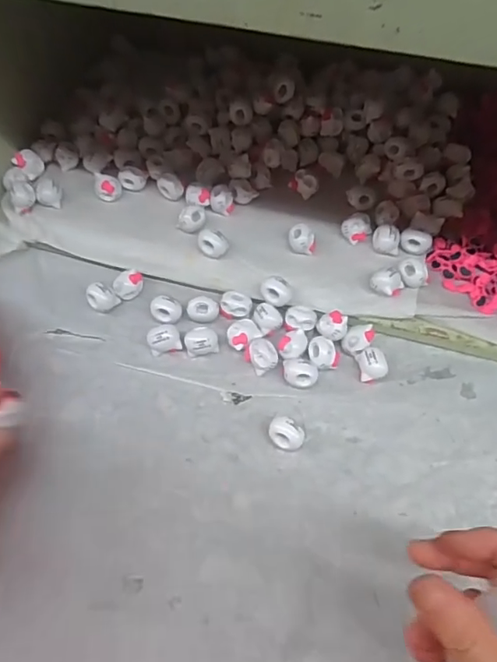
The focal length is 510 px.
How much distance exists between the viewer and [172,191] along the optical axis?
46.2 centimetres

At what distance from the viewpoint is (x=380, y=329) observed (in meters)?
0.42

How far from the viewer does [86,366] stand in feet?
1.32

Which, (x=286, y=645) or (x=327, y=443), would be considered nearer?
(x=286, y=645)

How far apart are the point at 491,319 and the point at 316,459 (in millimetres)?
178

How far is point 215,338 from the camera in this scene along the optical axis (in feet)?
1.33

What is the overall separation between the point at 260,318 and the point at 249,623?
0.693 feet

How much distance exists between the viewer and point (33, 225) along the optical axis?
1.480ft

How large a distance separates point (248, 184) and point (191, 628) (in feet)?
1.15

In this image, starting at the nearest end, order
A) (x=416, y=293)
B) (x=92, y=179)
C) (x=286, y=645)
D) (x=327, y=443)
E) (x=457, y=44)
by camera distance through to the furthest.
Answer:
(x=457, y=44)
(x=286, y=645)
(x=327, y=443)
(x=416, y=293)
(x=92, y=179)

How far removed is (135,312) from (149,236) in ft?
0.24

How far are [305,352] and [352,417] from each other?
0.06m

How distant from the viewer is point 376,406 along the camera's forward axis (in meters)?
0.39

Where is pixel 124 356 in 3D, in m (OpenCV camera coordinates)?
(-0.100, 0.020, 0.410)

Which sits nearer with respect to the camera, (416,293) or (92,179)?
(416,293)

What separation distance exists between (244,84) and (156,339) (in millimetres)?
289

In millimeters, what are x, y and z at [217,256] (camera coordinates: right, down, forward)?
(-26, -63, 433)

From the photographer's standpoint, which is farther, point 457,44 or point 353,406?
point 353,406

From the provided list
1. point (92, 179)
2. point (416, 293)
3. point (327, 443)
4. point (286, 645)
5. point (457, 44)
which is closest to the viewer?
point (457, 44)

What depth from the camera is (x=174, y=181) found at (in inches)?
18.25

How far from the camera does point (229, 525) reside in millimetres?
344

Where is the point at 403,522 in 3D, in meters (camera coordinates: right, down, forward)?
(0.103, 0.127, 0.344)

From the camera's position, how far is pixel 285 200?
0.48 m
